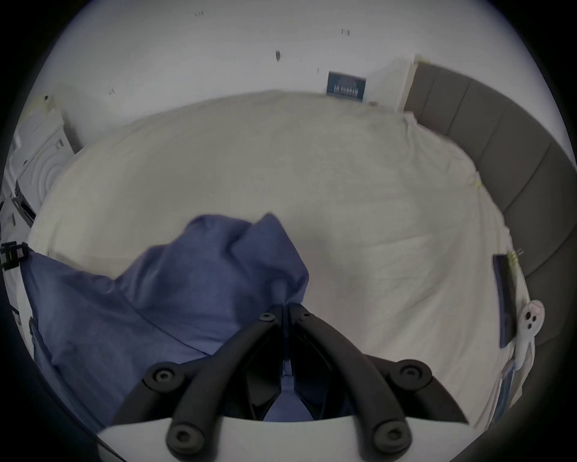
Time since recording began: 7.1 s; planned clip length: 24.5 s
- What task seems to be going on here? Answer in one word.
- Folding
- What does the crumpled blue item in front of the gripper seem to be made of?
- It seems to be made of fabric.
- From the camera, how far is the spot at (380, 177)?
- Roughly 222 millimeters
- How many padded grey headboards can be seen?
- There is one padded grey headboard.
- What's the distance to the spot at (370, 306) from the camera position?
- Roughly 132 millimeters
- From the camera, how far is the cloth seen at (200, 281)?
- Roughly 134 millimeters
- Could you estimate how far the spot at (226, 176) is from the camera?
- Roughly 214 millimeters
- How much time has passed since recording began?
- 7.1 s have passed since recording began.
